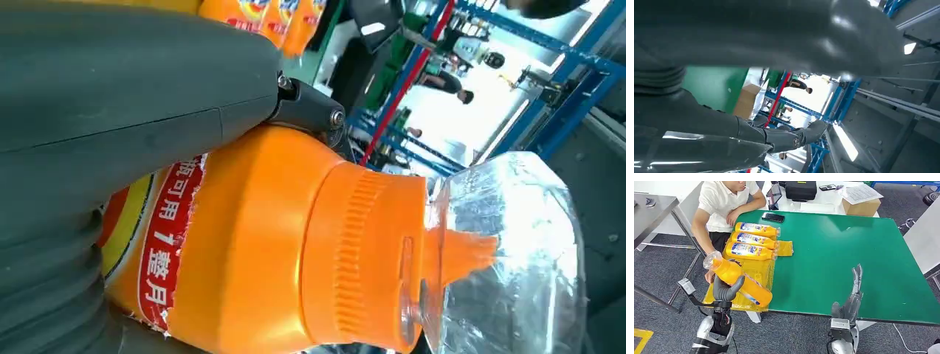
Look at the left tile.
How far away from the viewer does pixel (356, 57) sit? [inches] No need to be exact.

roughly 37 inches

